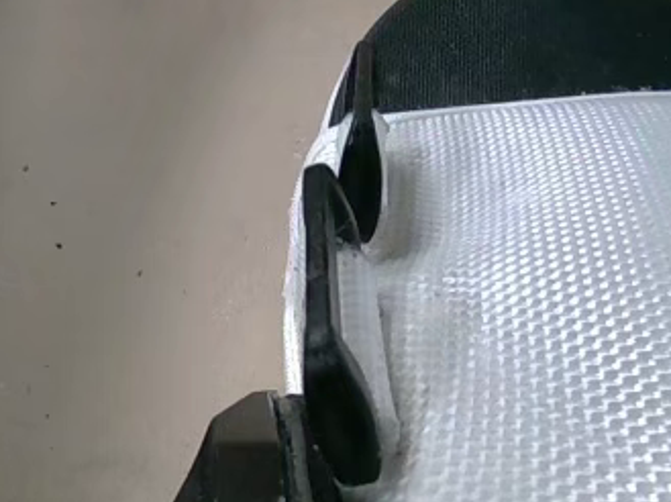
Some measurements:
Along the camera's viewing axis, point <72, 186> is 14.3 cm out.
Of the pair point <584, 68> and point <66, 129>, the one farther out is point <66, 129>.
The depth of point <669, 274> is 8.2 cm.
Out of point <335, 266> and point <92, 241>, the one further from the camera is point <92, 241>.
The range from the camera to point <551, 298> is 7.9 cm.
